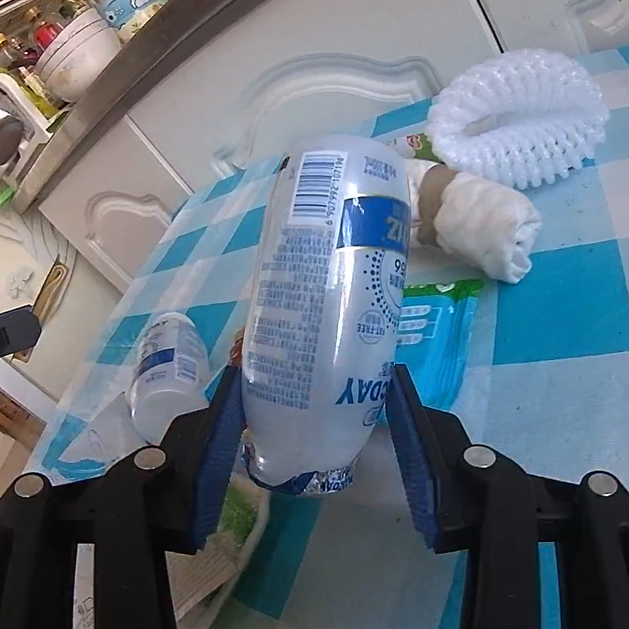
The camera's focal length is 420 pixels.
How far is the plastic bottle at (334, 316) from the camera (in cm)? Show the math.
Actual size: about 3.7 cm
Edges: (251, 305), (397, 325)
Apparent size = sqrt((397 - 251)^2 + (325 - 305)^2) = 147 px
Distance = focal length * actual size / apparent size = 420 * 3.7 / 147 = 10.6 cm
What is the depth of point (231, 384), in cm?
10.1
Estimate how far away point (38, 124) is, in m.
0.514
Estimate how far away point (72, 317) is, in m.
0.813
